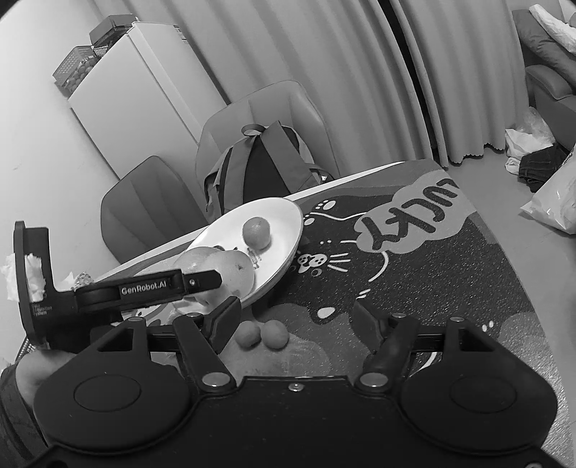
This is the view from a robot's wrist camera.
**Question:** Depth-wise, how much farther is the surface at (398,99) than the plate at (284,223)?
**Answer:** 87.4 centimeters

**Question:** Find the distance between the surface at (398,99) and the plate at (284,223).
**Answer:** 127.2 centimeters

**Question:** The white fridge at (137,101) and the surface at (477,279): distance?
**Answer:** 124.4 centimeters

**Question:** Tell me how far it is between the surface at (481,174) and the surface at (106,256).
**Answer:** 204.1 centimeters

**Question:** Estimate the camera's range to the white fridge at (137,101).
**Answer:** 88.6 centimeters

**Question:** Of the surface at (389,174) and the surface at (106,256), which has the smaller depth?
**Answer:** the surface at (389,174)

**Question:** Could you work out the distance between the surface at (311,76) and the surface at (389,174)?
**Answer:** 112.0 centimeters

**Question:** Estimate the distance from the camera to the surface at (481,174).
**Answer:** 129.7 centimeters

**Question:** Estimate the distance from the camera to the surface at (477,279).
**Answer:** 20.0 centimeters

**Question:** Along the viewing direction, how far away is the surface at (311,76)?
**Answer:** 121.6 centimeters

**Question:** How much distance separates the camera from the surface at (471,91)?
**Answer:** 112.4 centimeters

